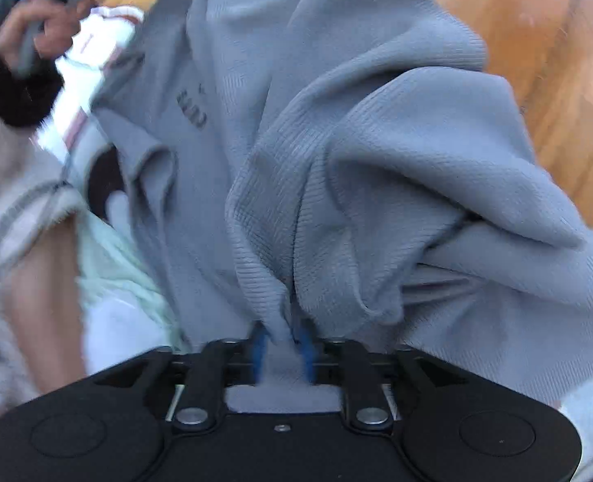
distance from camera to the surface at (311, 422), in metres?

About 0.054 metres from the camera.

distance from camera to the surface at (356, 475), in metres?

About 0.039 metres from the camera.

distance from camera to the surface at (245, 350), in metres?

About 0.096 metres from the camera.

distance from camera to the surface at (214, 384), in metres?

About 0.067 metres from the camera.

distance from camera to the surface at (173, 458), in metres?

About 0.041 metres from the camera.

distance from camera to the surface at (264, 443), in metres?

About 0.048 metres from the camera.

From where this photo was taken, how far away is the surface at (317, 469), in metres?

About 0.041 metres from the camera.

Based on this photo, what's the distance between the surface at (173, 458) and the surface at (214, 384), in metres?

About 0.026 metres apart.

